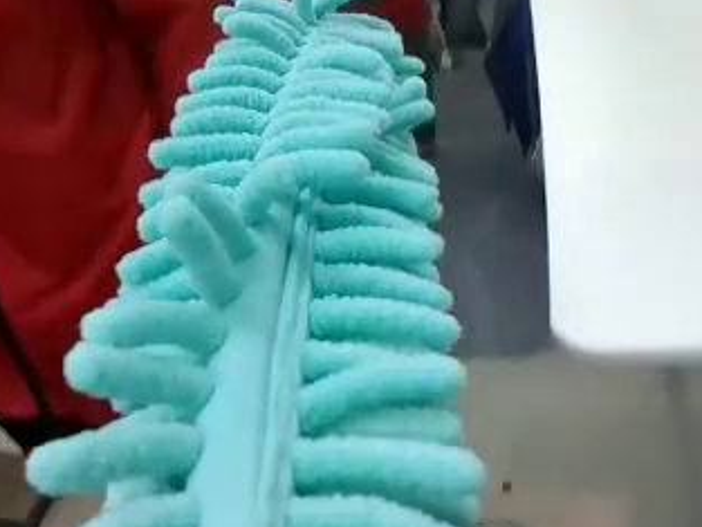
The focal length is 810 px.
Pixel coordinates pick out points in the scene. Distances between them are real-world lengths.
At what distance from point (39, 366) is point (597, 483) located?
3.850 feet

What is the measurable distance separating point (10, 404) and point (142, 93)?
35.3 cm

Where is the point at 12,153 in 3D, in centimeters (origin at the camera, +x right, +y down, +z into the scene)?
(-27.9, -9.0, 62.1)

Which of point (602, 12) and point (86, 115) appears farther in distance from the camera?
point (602, 12)

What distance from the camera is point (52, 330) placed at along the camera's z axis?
69.3 centimetres

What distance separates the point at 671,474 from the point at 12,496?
131.9 centimetres

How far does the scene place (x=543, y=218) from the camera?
7.655 feet

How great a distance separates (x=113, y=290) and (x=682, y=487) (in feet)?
4.042

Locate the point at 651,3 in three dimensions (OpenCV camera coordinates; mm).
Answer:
(525, -433, 1269)

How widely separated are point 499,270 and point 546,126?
49.32 inches

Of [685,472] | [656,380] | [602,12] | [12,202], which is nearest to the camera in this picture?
[12,202]

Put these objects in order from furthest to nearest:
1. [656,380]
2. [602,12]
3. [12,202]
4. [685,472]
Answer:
[656,380]
[685,472]
[602,12]
[12,202]

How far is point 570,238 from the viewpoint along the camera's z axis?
73.8 cm

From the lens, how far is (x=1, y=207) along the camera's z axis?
0.639 meters

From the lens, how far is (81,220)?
671 millimetres

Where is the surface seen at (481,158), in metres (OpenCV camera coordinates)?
(0.445, -0.352, 2.696)

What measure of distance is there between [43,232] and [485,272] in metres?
1.632

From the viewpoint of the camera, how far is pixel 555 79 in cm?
104.4

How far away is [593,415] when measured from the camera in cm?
166.1

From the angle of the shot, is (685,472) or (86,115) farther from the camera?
(685,472)

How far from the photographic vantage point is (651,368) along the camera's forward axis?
1751 mm

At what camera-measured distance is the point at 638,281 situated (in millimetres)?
668

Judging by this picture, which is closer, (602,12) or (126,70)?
(126,70)
